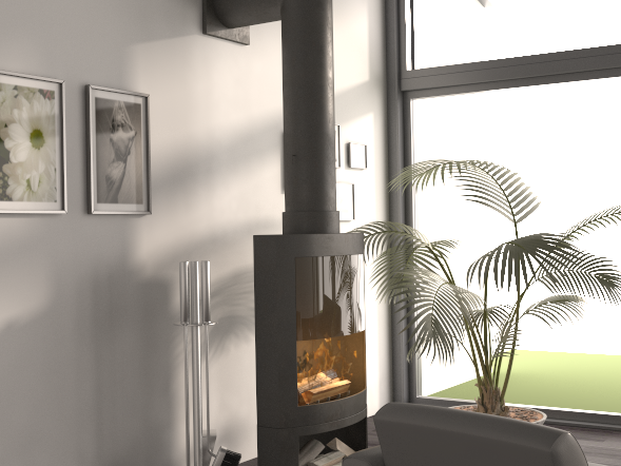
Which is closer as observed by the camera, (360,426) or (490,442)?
(490,442)

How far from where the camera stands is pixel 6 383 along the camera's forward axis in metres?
3.77

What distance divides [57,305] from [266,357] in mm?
1002

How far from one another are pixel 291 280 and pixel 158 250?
0.69 m

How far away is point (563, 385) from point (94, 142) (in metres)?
4.65

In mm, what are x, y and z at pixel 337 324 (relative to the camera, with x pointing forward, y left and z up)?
(4554, -133, -444)

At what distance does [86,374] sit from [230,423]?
110 cm

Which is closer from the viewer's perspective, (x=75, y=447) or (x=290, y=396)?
(x=75, y=447)

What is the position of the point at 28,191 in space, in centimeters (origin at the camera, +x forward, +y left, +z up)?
(386, 117, 17)

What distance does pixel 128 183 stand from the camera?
4356mm

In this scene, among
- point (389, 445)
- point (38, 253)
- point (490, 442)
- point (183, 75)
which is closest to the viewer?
point (490, 442)

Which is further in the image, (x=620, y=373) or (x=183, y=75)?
(x=620, y=373)

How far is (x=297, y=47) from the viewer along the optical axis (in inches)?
182

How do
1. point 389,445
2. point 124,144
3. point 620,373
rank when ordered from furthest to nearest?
point 620,373 > point 124,144 > point 389,445

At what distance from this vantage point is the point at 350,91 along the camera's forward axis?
20.2ft

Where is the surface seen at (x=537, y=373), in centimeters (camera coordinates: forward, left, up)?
(800, -193, -120)

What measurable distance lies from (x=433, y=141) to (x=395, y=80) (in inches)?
34.0

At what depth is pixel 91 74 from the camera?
4189 mm

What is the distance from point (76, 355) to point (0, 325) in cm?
44

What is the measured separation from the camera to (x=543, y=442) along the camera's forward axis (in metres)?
2.46

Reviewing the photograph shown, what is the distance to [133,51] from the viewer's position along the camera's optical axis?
4.42 m

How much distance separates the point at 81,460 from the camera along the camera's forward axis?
4106mm

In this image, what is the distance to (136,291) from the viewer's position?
4415 millimetres
